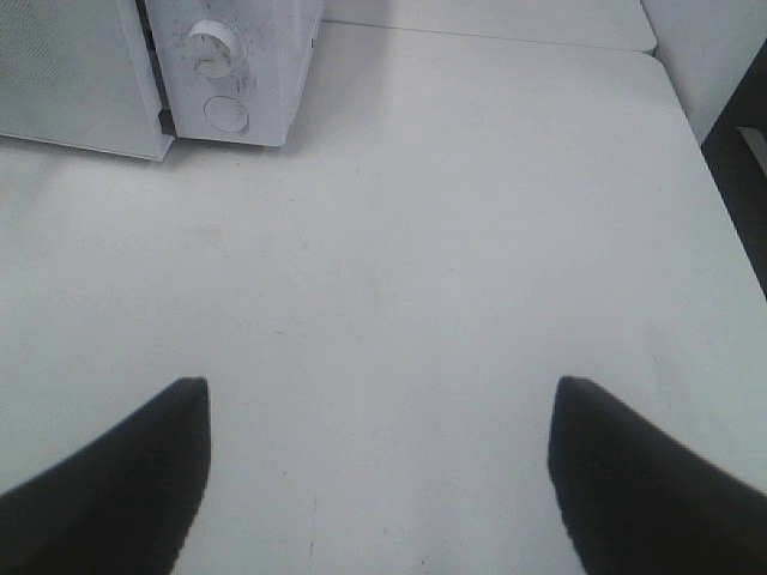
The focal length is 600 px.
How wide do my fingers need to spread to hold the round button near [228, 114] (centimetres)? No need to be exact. 3
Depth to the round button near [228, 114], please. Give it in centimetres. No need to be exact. 49
